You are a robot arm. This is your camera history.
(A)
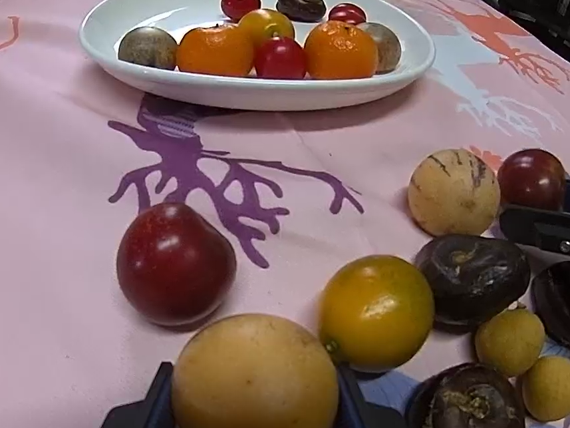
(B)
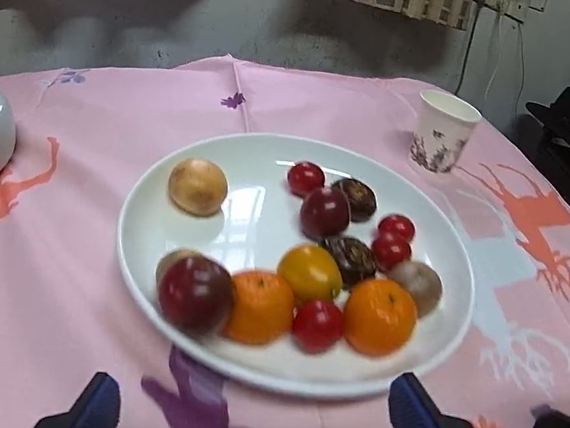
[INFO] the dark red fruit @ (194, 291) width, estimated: 38 millimeters.
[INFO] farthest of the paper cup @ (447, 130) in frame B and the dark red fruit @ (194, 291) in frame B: The paper cup.
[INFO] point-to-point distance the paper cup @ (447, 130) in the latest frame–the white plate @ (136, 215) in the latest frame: 310 millimeters.
